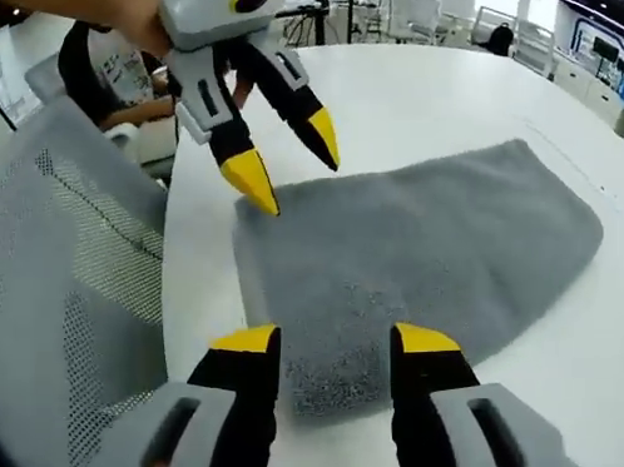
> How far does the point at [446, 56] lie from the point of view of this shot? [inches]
22.1
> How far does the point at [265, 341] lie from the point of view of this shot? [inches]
3.9
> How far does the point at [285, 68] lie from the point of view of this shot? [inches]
6.7
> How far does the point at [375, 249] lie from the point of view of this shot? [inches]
8.0
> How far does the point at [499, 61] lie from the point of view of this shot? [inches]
24.4
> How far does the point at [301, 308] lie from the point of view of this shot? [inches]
7.0
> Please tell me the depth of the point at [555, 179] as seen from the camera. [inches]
9.5
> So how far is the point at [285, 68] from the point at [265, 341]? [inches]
7.1
